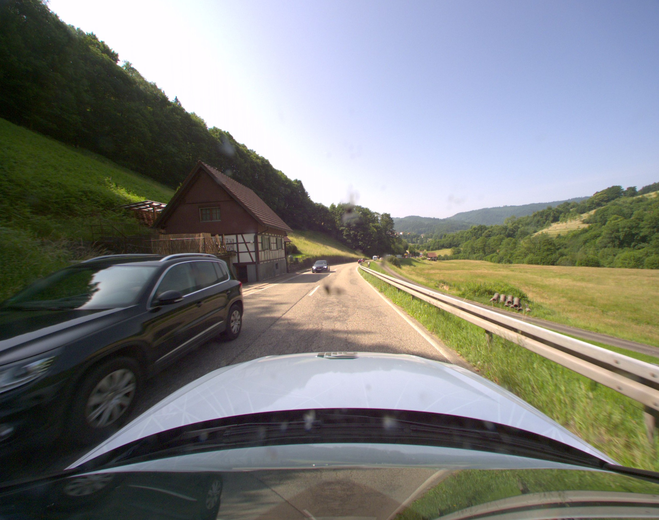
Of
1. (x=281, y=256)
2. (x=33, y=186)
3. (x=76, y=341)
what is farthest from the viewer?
(x=281, y=256)

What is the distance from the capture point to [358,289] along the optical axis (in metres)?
12.4

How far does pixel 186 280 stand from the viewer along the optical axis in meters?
4.52

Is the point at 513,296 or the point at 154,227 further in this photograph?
the point at 513,296

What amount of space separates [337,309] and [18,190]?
1824 centimetres

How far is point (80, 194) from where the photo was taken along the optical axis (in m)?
16.4

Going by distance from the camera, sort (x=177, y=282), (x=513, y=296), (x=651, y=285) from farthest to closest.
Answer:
1. (x=651, y=285)
2. (x=513, y=296)
3. (x=177, y=282)

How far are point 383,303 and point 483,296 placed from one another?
3937 cm

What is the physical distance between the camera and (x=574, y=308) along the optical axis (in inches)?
1567

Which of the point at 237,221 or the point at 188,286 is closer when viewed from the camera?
the point at 188,286

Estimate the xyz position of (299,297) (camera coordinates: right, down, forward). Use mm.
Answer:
(-1361, 1541, 9772)

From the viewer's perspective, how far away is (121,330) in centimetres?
252

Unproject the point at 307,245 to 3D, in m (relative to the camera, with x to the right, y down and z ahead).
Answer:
(-6.71, -3.26, 61.90)

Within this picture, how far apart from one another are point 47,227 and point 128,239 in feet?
13.4

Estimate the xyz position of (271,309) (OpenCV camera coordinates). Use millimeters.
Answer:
(-1922, 1542, 7616)

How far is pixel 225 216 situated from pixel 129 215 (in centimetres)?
800

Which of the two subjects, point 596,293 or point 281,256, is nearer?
point 281,256

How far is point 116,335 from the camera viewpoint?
8.33ft

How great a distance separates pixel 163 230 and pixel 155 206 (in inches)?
135

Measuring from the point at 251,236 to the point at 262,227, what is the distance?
50.5 inches

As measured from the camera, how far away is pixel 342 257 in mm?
77329

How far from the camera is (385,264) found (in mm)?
77790

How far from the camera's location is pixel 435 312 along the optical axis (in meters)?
5.11
